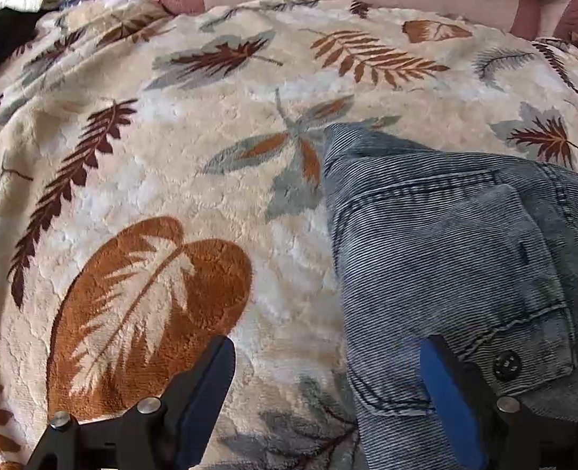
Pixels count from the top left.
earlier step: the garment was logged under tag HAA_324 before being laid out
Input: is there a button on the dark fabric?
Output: yes, there is
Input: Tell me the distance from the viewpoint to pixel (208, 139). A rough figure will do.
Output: 10 in
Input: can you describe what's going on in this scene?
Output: a faded dark denim garment with a pocket is lying on a cream cloth printed with brown, rust and grey leaves. two dark gripper fingers reach in from the bottom edge of the view.
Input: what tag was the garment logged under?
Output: HAA_324
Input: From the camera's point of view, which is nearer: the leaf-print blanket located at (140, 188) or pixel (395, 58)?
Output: The leaf-print blanket located at (140, 188)
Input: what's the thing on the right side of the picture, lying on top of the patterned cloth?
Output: a piece of denim clothing
